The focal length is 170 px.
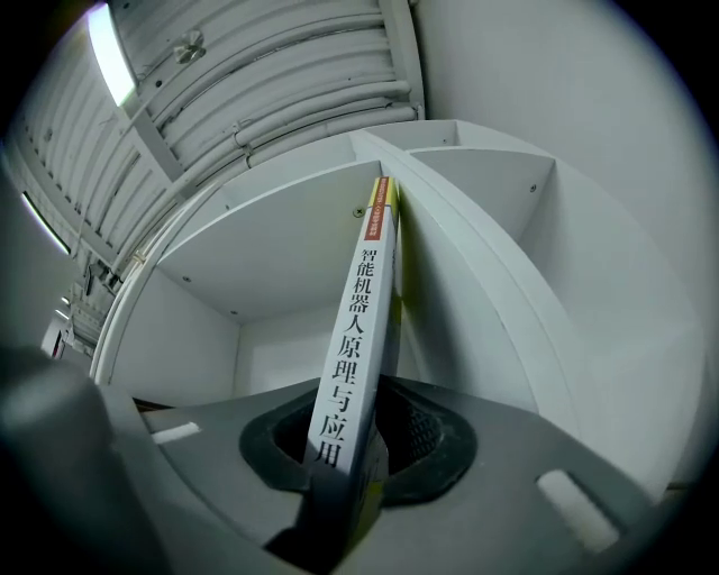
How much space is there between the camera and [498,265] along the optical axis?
0.063m

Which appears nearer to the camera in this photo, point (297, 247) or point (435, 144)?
point (297, 247)

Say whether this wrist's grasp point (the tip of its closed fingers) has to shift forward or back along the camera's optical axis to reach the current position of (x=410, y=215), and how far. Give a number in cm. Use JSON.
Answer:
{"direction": "forward", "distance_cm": 2.4}

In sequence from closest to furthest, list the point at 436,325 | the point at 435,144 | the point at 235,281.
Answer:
the point at 436,325 → the point at 235,281 → the point at 435,144

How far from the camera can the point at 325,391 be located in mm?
65

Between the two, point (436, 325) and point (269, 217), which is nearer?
point (436, 325)

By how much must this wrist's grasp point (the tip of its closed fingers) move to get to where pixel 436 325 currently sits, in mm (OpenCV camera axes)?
(70, -25, 23)

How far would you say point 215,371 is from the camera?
266mm

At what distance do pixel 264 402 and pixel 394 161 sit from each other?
210 mm

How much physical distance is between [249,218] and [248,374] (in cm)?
31.9

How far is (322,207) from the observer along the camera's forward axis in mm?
192

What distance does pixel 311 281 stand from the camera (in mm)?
298

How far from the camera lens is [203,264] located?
21.8cm

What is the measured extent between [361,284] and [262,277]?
9.77 inches

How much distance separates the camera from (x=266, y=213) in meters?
0.184

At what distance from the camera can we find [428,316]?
0.146m

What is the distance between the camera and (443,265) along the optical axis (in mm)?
94

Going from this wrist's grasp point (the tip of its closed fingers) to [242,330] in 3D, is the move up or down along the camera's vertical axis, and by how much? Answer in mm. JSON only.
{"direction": "down", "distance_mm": 47}

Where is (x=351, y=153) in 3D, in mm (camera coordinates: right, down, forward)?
(-21, -361, 377)

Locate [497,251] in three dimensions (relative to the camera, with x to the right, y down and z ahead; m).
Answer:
(0.064, -0.018, 0.065)

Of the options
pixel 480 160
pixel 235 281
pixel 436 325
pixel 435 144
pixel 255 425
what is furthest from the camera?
pixel 435 144

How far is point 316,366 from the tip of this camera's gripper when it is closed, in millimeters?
217

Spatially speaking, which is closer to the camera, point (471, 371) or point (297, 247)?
point (471, 371)

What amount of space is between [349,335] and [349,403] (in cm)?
2.9

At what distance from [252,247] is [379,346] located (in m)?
0.234

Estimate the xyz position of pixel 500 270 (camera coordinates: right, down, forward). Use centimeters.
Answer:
(6.1, -0.9, 6.1)

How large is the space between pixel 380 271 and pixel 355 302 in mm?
22
